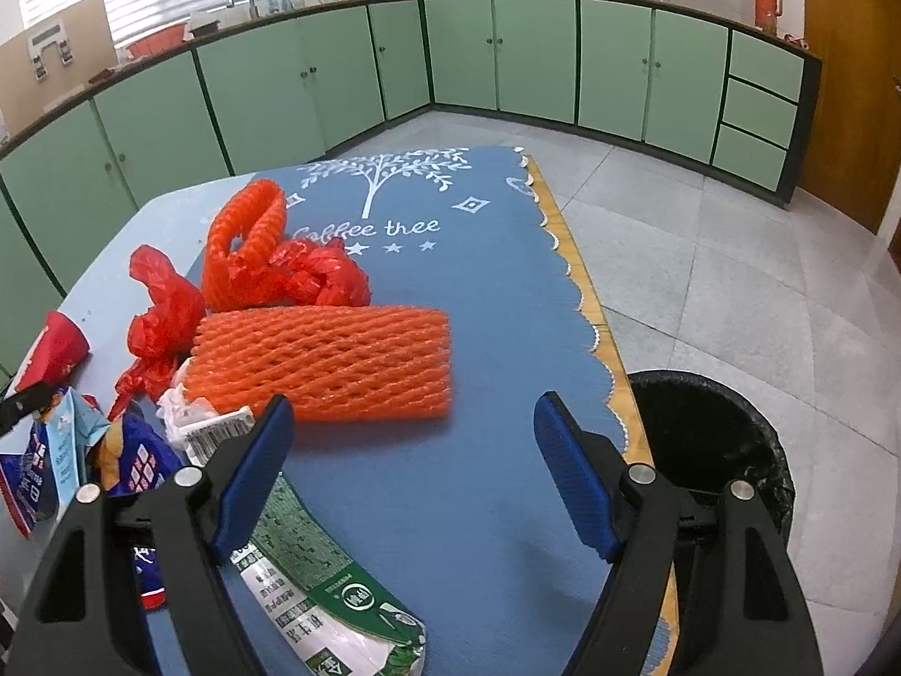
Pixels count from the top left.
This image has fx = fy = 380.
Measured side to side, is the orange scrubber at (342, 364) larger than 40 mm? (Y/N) Y
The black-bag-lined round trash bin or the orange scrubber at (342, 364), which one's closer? Going with the orange scrubber.
